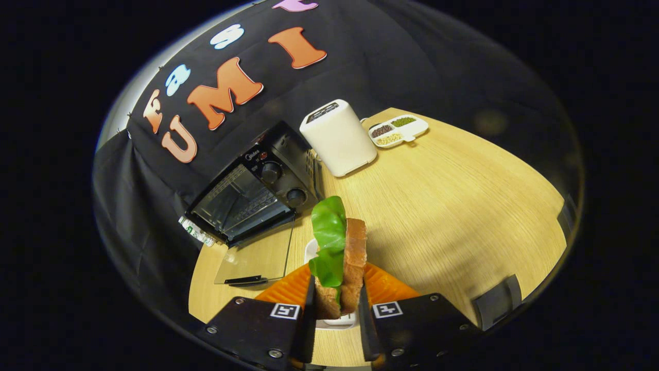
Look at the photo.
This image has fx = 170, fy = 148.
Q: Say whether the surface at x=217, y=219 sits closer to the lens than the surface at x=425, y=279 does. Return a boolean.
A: false
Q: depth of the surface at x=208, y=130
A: 58 cm
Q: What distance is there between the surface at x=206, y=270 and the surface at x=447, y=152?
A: 85 cm
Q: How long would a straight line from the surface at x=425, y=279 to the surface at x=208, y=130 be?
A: 94 cm
